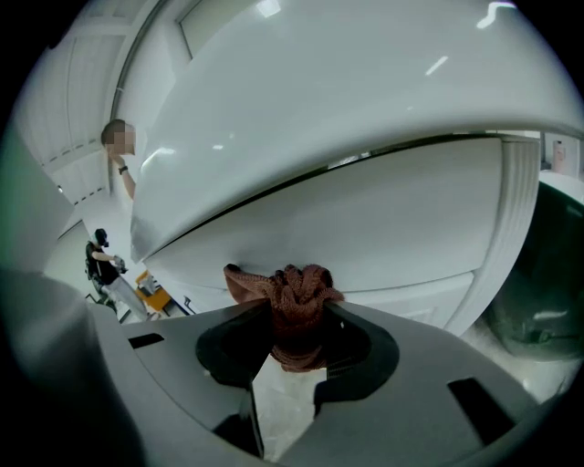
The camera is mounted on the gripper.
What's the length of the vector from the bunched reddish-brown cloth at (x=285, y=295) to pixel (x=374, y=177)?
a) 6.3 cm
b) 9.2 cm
b
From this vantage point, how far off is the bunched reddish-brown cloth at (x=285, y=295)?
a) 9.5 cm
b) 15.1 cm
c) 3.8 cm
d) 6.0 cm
a
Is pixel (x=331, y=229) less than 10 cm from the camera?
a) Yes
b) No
a
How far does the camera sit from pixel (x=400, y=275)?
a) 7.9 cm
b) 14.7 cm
a
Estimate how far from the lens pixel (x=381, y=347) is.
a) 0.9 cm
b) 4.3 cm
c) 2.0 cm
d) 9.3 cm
b
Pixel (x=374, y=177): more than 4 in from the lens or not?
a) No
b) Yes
a
